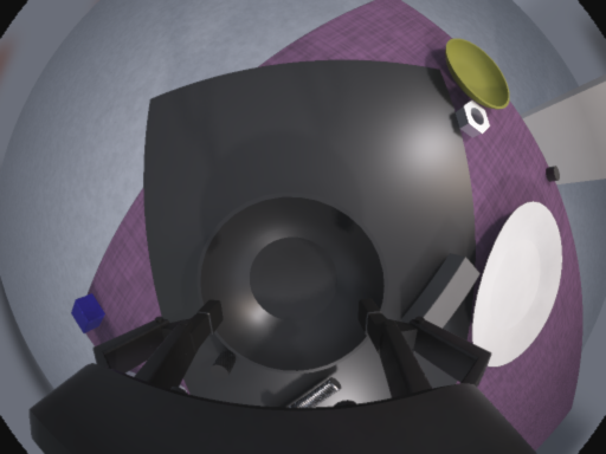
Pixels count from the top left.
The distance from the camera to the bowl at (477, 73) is 164 mm.
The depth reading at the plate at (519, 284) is 171 mm.
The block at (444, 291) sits 152 mm from the camera.
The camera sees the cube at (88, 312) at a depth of 160 mm.
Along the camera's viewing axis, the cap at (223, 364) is 160 mm out.
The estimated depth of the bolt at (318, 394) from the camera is 165 mm.
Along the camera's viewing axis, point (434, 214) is 175 mm out.
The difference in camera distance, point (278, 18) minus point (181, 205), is 737 mm.
